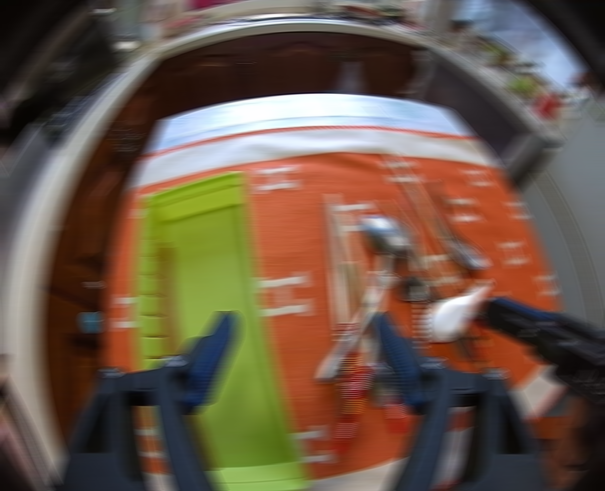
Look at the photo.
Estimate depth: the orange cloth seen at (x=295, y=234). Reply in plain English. I'd estimate 9.9in.
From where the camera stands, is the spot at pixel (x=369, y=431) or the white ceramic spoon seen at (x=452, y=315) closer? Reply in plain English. The spot at pixel (x=369, y=431) is in front.
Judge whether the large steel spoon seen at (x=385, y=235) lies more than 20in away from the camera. No.
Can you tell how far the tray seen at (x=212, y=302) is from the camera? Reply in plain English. Depth: 8.5in.
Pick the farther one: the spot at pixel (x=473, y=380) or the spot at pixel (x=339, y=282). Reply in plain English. Looks like the spot at pixel (x=339, y=282).
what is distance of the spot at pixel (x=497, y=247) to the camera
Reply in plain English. About 9.9in.
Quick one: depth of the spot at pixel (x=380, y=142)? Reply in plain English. About 12.7in from the camera.
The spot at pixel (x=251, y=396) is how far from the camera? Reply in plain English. I'd say 7.1in.
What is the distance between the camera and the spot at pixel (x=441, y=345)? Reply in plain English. Maybe 7.9in.
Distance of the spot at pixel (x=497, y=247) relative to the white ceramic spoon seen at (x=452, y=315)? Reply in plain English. Somewhere around 6.5in.
